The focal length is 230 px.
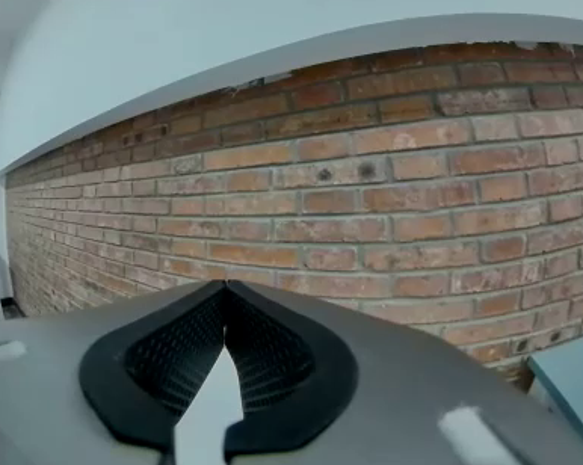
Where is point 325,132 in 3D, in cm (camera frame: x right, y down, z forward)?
(7.6, -20.1, 44.3)

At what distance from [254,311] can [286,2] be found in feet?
1.506

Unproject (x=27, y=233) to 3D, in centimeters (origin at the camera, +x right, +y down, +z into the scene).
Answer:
(-176.4, 13.4, 93.6)

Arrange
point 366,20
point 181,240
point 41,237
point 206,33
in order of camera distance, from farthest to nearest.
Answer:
point 41,237 > point 181,240 > point 206,33 > point 366,20

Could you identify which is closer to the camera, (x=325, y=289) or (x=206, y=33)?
(x=206, y=33)

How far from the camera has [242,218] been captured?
0.517m

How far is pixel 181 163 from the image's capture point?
53.4 cm

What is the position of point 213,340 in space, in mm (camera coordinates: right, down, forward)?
(-35, 54, 106)

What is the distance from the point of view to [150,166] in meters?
0.562

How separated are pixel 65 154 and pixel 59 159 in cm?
8.5

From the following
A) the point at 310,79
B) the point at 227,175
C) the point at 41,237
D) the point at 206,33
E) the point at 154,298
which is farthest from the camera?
the point at 41,237

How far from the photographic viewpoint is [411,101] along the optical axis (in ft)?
1.292

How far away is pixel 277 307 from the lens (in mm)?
94

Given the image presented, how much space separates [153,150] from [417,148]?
67.1 centimetres

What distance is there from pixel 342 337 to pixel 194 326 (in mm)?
57

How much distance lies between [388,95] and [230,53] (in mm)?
321

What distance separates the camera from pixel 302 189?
0.475 m

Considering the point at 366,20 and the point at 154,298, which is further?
the point at 366,20

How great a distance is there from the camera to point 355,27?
0.268 m

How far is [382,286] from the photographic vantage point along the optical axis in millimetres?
472

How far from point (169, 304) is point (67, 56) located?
1.102 metres

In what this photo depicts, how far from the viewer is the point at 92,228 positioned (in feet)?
2.232

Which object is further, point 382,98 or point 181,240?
point 181,240
